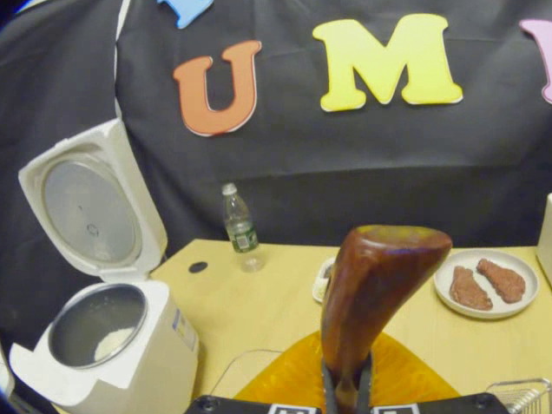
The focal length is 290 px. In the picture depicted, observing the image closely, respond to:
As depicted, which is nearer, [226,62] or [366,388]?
[366,388]

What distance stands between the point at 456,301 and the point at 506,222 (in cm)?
35.6

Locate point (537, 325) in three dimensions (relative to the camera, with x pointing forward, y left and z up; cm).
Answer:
(23.8, -38.1, -20.7)

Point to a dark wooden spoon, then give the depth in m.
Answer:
(380, 284), 0.074 m

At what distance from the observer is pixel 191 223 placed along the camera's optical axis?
0.948 m

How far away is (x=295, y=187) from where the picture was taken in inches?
29.41

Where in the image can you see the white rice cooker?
(119, 375)

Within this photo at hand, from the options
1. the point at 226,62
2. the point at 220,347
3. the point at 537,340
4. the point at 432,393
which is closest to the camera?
the point at 432,393

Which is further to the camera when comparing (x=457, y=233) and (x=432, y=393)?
(x=457, y=233)

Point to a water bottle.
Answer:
(239,227)

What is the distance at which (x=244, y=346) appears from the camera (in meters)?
0.401

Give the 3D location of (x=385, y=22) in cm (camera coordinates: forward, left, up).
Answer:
(52.2, -23.8, 55.1)

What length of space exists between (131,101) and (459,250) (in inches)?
45.03

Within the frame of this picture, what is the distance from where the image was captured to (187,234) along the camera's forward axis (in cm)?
97.4

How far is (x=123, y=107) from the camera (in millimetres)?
876

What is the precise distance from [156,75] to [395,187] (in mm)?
872

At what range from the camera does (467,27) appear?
42.9cm

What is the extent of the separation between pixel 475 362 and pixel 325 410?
1.106 ft

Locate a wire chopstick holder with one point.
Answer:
(520, 406)

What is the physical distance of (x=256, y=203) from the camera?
0.812 metres

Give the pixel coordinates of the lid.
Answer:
(90, 206)

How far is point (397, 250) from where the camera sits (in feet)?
0.233
